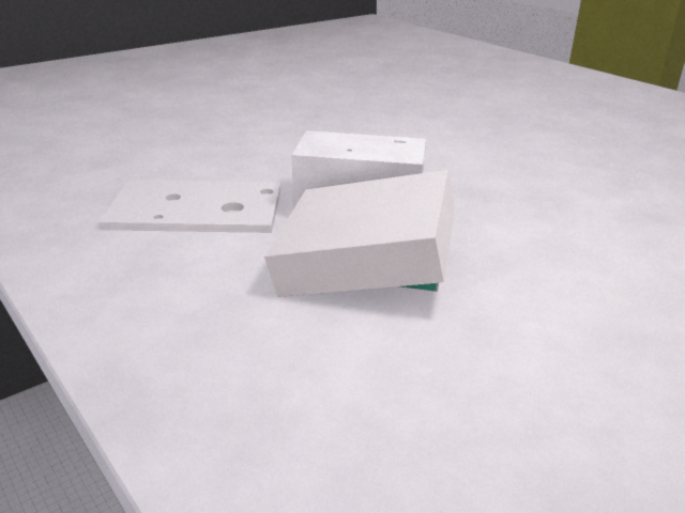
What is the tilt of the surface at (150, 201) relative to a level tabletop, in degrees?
0
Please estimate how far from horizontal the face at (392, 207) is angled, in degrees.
15
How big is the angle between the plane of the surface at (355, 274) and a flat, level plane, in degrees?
90
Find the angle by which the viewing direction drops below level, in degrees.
31
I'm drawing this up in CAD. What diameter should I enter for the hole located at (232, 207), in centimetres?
2.4
